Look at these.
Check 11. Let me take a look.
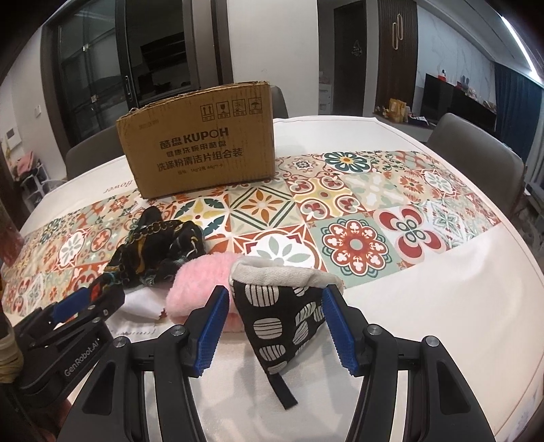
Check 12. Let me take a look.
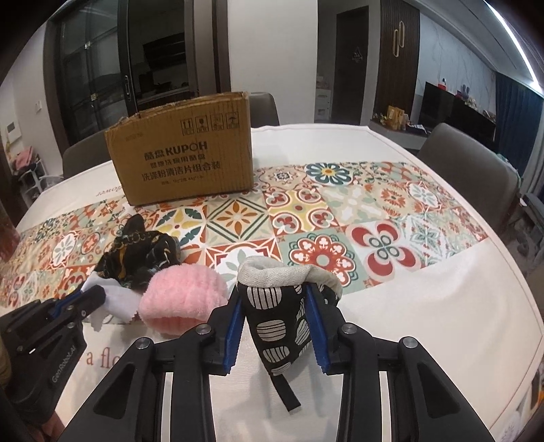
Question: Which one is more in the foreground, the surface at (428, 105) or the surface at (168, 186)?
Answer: The surface at (168, 186)

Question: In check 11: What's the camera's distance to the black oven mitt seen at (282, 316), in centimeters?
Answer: 10.8 cm

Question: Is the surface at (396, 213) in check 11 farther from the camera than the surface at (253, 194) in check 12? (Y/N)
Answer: N

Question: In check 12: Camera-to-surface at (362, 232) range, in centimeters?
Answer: 27.1 cm

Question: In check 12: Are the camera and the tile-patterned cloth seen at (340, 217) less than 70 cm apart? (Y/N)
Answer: Y

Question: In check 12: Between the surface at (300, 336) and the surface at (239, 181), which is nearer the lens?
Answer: The surface at (300, 336)

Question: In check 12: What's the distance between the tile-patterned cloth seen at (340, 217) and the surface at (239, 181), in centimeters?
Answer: 16.3 cm

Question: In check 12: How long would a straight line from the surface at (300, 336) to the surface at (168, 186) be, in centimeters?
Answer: 29.8 cm

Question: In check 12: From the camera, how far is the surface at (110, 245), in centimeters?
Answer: 25.5 cm

